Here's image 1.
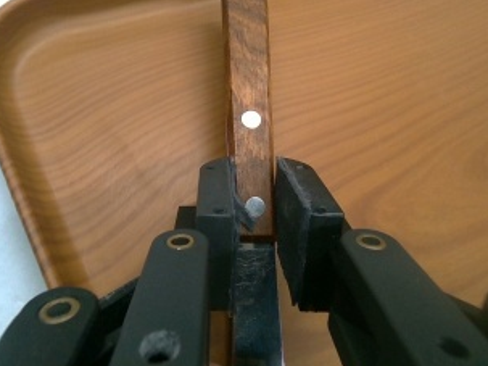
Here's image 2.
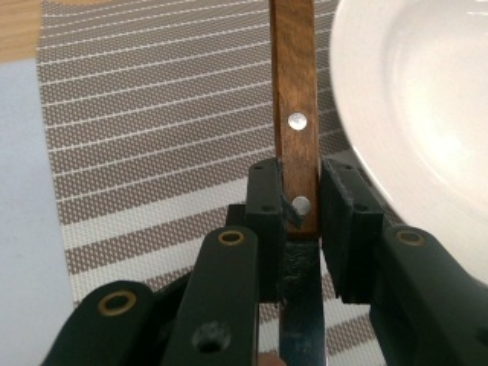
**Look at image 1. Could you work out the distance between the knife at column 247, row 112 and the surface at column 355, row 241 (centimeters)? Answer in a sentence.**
A straight line from the knife at column 247, row 112 to the surface at column 355, row 241 would be 4 cm long.

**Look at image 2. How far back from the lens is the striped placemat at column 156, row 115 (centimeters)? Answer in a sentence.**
Seen from the camera, the striped placemat at column 156, row 115 lies at a depth of 18 cm.

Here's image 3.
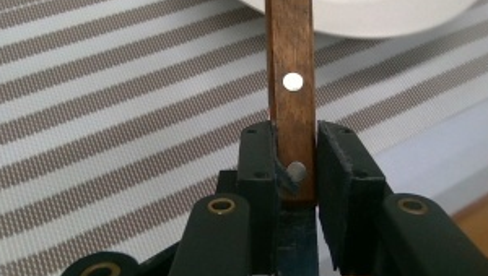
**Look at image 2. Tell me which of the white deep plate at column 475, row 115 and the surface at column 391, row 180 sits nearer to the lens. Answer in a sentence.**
Of the surface at column 391, row 180 and the white deep plate at column 475, row 115, the one nearer the lens is the surface at column 391, row 180.

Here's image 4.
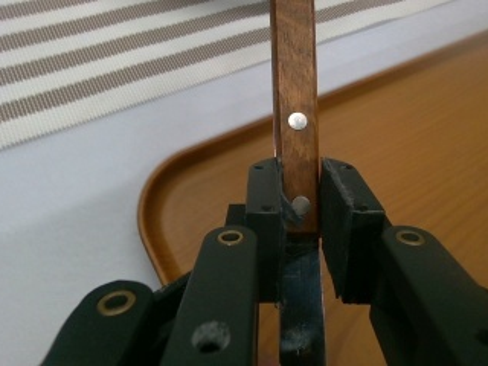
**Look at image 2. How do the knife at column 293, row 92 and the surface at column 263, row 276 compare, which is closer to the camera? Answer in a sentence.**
From the camera's viewpoint, the closer of the knife at column 293, row 92 and the surface at column 263, row 276 is the surface at column 263, row 276.

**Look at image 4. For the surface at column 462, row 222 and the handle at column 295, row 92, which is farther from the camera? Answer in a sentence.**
Of the surface at column 462, row 222 and the handle at column 295, row 92, the camera is farther from the surface at column 462, row 222.

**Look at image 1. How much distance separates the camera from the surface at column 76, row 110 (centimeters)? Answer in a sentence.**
The distance between the lens and the surface at column 76, row 110 is 11 cm.

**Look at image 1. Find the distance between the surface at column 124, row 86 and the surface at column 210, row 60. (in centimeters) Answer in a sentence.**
The real-world distance between the surface at column 124, row 86 and the surface at column 210, row 60 is approximately 3 cm.

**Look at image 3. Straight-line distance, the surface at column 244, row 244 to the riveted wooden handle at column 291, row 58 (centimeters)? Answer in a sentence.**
The 3D distance between the surface at column 244, row 244 and the riveted wooden handle at column 291, row 58 comes to 6 cm.

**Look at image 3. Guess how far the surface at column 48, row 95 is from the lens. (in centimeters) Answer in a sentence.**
The estimated depth of the surface at column 48, row 95 from the camera is 19 cm.

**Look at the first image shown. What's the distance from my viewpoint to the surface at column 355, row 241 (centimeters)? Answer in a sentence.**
The depth of the surface at column 355, row 241 is 7 cm.

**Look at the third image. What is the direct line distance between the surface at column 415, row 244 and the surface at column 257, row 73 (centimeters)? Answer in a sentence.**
The distance separating the surface at column 415, row 244 and the surface at column 257, row 73 is roughly 16 cm.

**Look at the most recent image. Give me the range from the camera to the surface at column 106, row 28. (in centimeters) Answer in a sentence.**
The camera is separated from the surface at column 106, row 28 by 20 cm.

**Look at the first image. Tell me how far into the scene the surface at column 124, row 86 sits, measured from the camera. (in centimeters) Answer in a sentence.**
Looking through the camera, the surface at column 124, row 86 is about 12 cm away.

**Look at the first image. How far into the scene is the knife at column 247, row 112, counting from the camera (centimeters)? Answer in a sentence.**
Measured from the camera, the knife at column 247, row 112 is 10 cm away.

